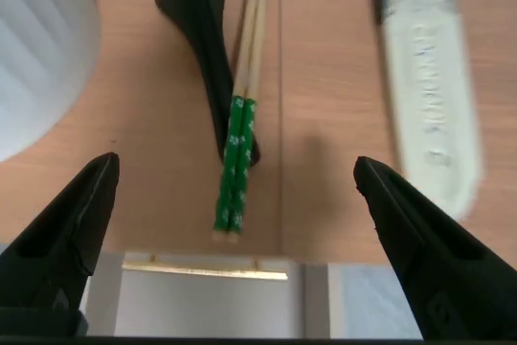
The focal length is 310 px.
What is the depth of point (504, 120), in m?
0.19
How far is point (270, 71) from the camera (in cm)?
20.1
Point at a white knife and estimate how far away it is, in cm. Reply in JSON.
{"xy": [432, 96], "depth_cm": 18.1}
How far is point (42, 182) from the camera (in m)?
0.18
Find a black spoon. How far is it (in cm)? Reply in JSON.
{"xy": [206, 57], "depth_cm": 18.2}
